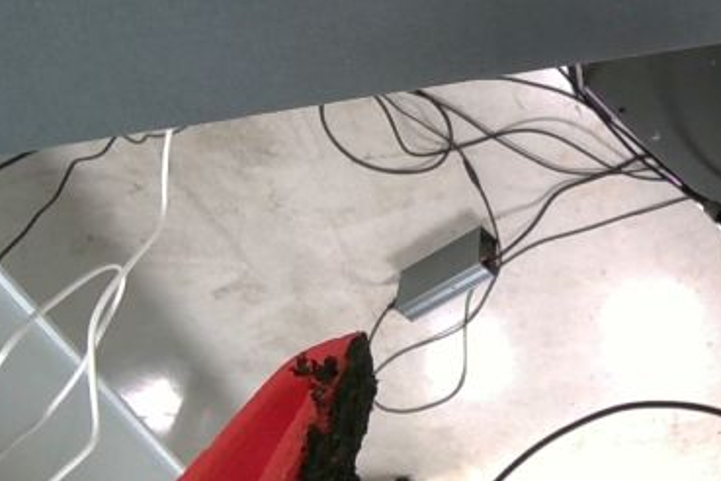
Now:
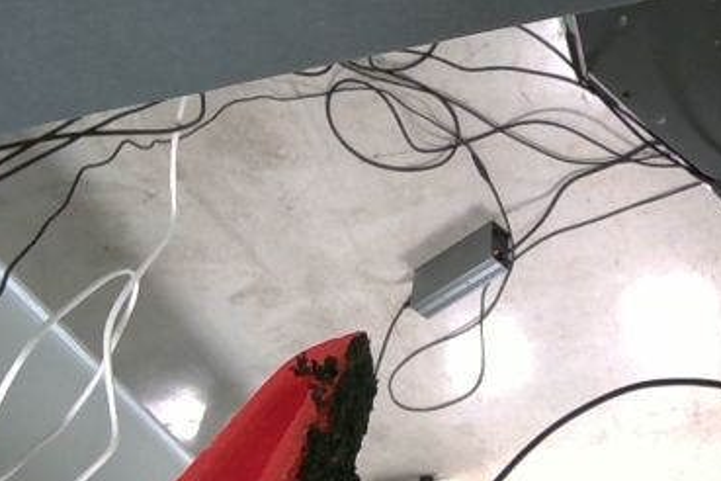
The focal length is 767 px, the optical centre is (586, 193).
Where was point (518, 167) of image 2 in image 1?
[509, 174]
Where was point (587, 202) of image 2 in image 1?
[576, 211]
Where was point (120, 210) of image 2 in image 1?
[106, 200]
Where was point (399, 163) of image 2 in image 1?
[390, 165]
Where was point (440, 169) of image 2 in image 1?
[431, 172]
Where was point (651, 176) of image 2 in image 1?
[641, 189]
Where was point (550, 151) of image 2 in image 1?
[541, 160]
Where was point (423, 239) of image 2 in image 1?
[410, 242]
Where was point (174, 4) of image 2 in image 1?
[205, 38]
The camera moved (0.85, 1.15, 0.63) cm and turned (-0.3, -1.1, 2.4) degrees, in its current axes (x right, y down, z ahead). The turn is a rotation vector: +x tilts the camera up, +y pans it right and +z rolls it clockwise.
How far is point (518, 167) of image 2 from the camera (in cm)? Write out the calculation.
Same point in image 1: (509, 174)
Lens distortion: small
With the camera's turn undone = (509, 174) rotated by (0.3, 1.1, -2.4) degrees = (523, 173)
Shift in y = 173 - 167 = 6 px, too small to triangulate
Estimated depth: about 146.5 cm
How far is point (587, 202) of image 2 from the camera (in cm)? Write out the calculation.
Same point in image 1: (576, 211)
Lens distortion: small
With the camera's turn undone = (576, 211) rotated by (0.3, 1.1, -2.4) degrees = (591, 207)
Shift in y = 207 - 202 = 5 px, too small to triangulate
Estimated depth: about 154.4 cm
